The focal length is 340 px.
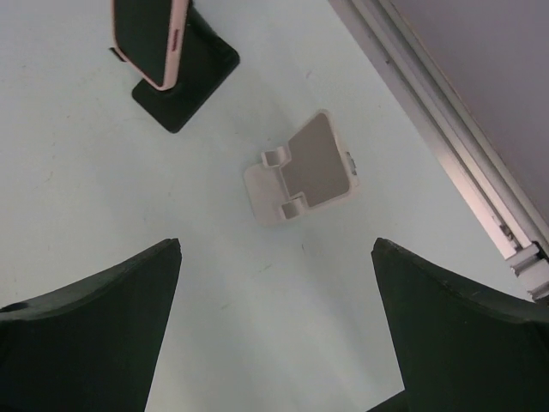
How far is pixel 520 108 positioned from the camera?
0.328 m

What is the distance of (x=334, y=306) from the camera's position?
13.51 inches

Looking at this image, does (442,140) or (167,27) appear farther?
(442,140)

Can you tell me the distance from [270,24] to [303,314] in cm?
31.3

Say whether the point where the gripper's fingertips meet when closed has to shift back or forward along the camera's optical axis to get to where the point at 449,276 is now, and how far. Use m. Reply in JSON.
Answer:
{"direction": "back", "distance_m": 0.051}

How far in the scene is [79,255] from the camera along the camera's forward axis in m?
0.374

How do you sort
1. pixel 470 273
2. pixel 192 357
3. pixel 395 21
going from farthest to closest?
pixel 395 21 → pixel 192 357 → pixel 470 273

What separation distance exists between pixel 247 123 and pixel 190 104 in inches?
2.58

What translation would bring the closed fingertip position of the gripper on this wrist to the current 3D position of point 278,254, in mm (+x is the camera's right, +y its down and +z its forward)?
(1, 31, 202)

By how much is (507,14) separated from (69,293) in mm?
371

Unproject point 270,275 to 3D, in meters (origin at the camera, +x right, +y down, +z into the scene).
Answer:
(-0.008, 0.069, 0.351)

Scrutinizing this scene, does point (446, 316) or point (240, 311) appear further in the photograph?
point (240, 311)

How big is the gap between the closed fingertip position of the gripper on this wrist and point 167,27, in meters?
0.204

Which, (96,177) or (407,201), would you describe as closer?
(407,201)

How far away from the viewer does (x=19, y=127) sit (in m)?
0.389

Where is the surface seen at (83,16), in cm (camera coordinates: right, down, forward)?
(-22.8, -22.4, 38.7)

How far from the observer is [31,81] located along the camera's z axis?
39.0 cm

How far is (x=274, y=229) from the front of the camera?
1.158 feet

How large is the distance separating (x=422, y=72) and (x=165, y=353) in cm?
43.2

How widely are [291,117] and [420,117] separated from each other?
14.0cm

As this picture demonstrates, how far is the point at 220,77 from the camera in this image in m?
0.362

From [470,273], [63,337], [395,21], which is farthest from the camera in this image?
[395,21]

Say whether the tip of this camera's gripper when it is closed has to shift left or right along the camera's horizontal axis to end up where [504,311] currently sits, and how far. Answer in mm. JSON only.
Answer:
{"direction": "right", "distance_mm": 50}

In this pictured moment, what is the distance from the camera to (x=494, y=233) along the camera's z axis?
344mm

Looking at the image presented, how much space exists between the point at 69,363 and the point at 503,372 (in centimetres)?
8.9

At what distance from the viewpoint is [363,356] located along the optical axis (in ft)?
1.109

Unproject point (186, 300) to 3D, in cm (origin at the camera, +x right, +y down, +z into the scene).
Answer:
(-9.8, 9.9, 35.9)
